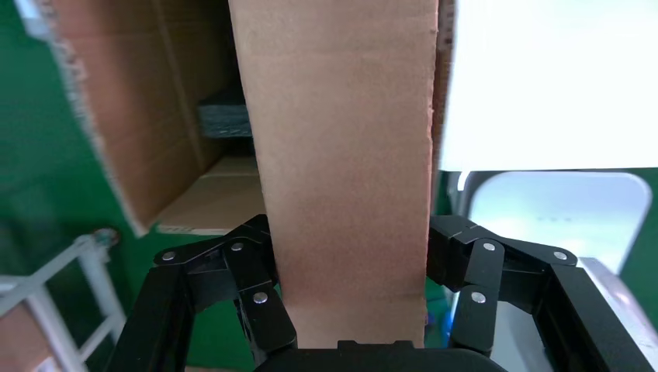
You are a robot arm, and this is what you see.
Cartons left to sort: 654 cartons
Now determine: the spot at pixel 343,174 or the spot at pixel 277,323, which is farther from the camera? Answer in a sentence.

Comparing the spot at pixel 277,323 and the spot at pixel 343,174, the more distant object is the spot at pixel 343,174.

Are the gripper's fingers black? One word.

Yes

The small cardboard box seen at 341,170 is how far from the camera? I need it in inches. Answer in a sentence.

From where the picture was taken, the small cardboard box seen at 341,170 is about 4.3 in away.

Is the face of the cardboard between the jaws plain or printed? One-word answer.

Plain

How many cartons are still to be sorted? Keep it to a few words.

654 cartons

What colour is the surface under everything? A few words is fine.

a green surface

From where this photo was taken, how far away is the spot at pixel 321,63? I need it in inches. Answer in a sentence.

The spot at pixel 321,63 lies at roughly 3.8 in from the camera.

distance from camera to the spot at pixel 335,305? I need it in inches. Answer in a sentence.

The spot at pixel 335,305 has a depth from the camera of 5.0 in.

